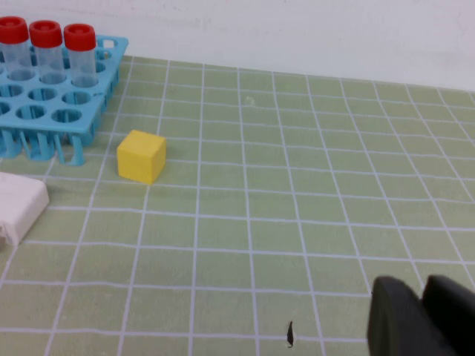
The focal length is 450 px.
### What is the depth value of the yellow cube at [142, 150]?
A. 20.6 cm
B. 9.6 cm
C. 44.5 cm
C.

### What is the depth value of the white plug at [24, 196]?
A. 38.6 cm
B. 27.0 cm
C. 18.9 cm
A.

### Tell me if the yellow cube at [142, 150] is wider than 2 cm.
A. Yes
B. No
A.

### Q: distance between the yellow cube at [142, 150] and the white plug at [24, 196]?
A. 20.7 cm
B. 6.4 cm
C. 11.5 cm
C.

